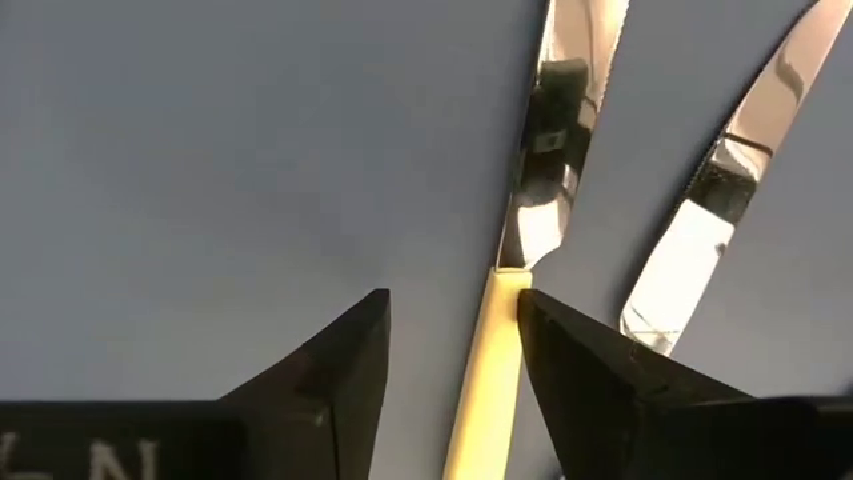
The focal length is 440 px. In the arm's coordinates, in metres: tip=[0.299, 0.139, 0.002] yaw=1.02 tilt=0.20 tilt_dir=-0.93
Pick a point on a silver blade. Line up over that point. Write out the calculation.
Silver blade: pixel (560, 122)
Going straight down, the gripper lands at: (465, 311)
Gap right in the image ≈ 0.016 m
Gap up in the image ≈ 0.049 m
Image right, in the arm's axes = (cos(yaw), sin(yaw)) = (cos(1.02), sin(1.02)) = (0.523, 0.852)
Image up, in the arm's axes = (-sin(yaw), cos(yaw)) = (-0.852, 0.523)
Move = gap right × image right + gap up × image up = 0.016 × (0.523, 0.852) + 0.049 × (-0.852, 0.523) = (-0.033, 0.039) m
New position = tip + move = (0.299, 0.139) + (-0.033, 0.039) = (0.266, 0.178) m
Length of the move = √((-0.033)² + 0.039²) = 0.051 m
Already lined up (within 0.02 m)? 0.051 ≥ 0.02, so no
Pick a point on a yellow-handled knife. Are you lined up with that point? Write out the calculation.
Yellow-handled knife: pixel (487, 360)
Going straight down, the gripper lands at: (465, 311)
Gap right in the image ≈ 0.006 m
Gap up in the image ≈ -0.012 m
Image right, in the arm's axes = (cos(yaw), sin(yaw)) = (cos(1.02), sin(1.02)) = (0.523, 0.852)
Image up, in the arm's axes = (-sin(yaw), cos(yaw)) = (-0.852, 0.523)
Move = gap right × image right + gap up × image up = 0.006 × (0.523, 0.852) + (-0.012) × (-0.852, 0.523) = (0.013, -0.001) m
New position = tip + move = (0.299, 0.139) + (0.013, -0.001) = (0.312, 0.138) m
Length of the move = √(0.013² + (-0.001)²) = 0.013 m
Lined up (within 0.02 m)? 0.013 < 0.02, so yes
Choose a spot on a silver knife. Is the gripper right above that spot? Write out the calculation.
Silver knife: pixel (707, 215)
Going straight down, the gripper lands at: (465, 311)
Gap right in the image ≈ 0.050 m
Gap up in the image ≈ 0.029 m
Image right, in the arm's axes = (cos(yaw), sin(yaw)) = (cos(1.02), sin(1.02)) = (0.523, 0.852)
Image up, in the arm's axes = (-sin(yaw), cos(yaw)) = (-0.852, 0.523)
Move = gap right × image right + gap up × image up = 0.050 × (0.523, 0.852) + 0.029 × (-0.852, 0.523) = (0.001, 0.058) m
New position = tip + move = (0.299, 0.139) + (0.001, 0.058) = (0.300, 0.197) m
Length of the move = √(0.001² + 0.058²) = 0.058 m
Lined up (within 0.02 m)? 0.058 ≥ 0.02, so no
